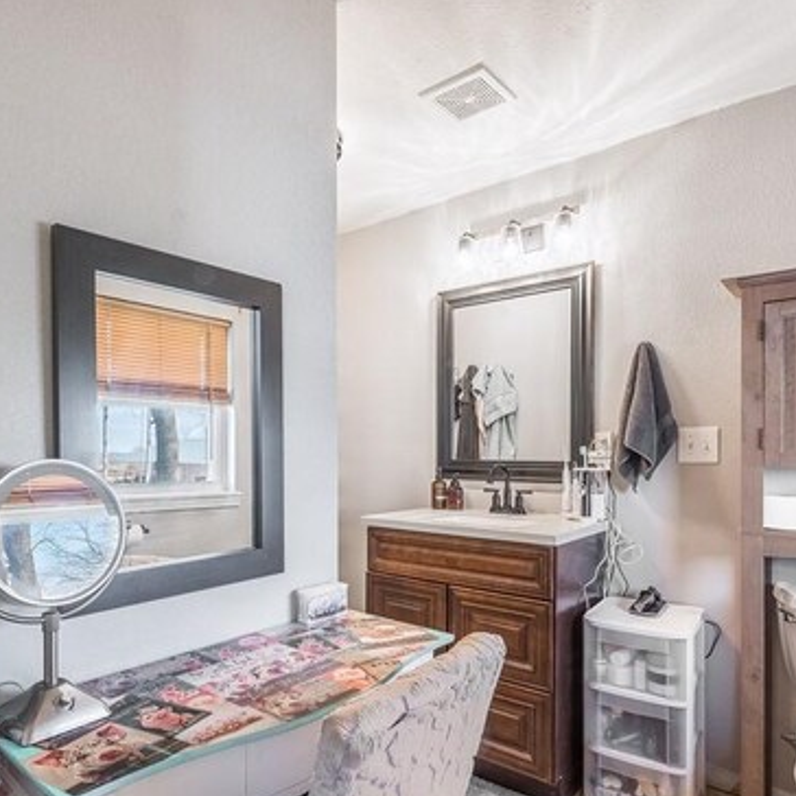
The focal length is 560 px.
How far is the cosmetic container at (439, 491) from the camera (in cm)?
268.8
